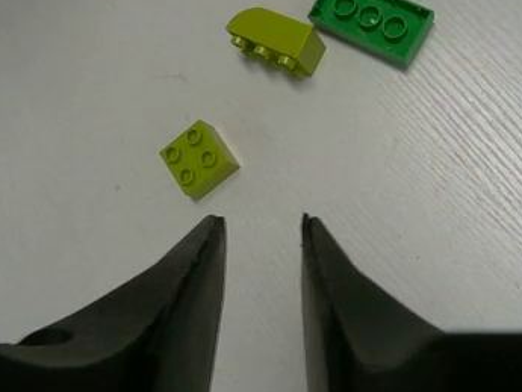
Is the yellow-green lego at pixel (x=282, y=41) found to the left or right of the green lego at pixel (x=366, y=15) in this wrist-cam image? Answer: left
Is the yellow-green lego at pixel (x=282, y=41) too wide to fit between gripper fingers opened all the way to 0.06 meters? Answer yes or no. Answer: no
